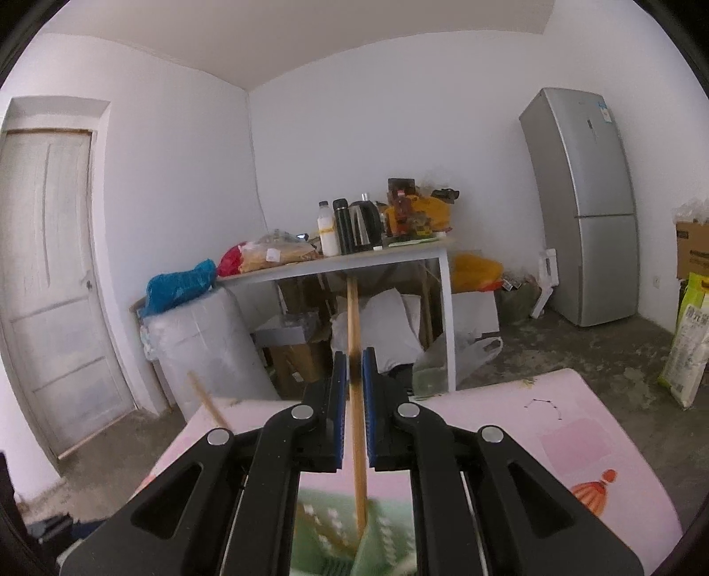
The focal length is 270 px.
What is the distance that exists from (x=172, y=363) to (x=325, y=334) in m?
0.79

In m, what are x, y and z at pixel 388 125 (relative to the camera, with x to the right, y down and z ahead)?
(0.309, -1.391, 1.939)

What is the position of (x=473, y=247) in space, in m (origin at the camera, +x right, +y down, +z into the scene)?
(0.951, -0.357, 1.963)

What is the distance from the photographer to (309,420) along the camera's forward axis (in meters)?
0.08

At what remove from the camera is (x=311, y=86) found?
2.06 metres

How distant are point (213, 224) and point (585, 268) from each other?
2644 millimetres

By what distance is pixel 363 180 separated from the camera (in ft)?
6.90

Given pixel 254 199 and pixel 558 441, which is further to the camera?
pixel 254 199

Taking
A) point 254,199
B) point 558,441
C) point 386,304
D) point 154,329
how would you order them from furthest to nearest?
1. point 254,199
2. point 386,304
3. point 154,329
4. point 558,441

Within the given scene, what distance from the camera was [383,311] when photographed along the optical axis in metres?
1.52

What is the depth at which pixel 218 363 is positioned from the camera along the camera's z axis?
3.135 ft

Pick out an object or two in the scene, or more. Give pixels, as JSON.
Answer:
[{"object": "holder", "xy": [327, 527]}, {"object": "chopstick", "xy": [352, 319]}, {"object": "door", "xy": [48, 283]}]

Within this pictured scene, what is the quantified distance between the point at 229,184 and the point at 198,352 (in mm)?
1710

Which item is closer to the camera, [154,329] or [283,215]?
[154,329]

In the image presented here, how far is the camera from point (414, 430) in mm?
73

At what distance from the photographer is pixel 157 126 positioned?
1309 millimetres

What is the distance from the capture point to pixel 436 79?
171.4 centimetres

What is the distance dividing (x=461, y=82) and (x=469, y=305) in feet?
6.15
